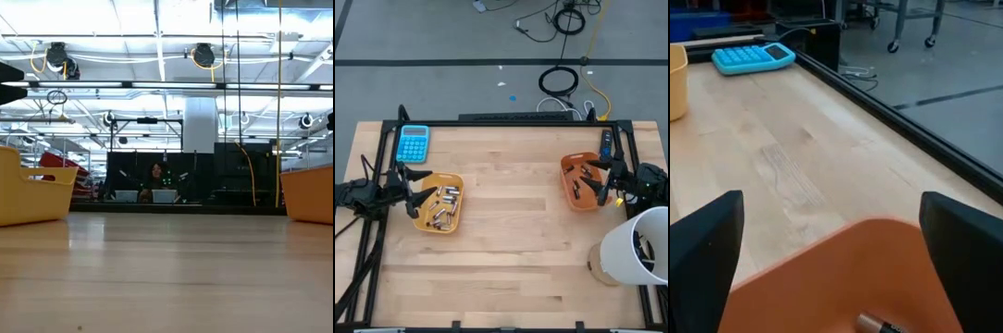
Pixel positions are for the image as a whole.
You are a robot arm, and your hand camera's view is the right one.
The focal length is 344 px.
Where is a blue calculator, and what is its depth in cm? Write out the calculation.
Location: (752, 55)
Edges: (713, 63), (795, 54)
Size in the image = sqrt((795 - 713)^2 + (63 - 54)^2) = 82 px
Real size ≈ 16.7 cm
Depth = focal length * real size / size in the image = 344 * 16.7 / 82 = 70.1 cm
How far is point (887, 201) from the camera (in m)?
0.36
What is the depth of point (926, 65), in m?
3.57
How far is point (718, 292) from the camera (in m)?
0.08
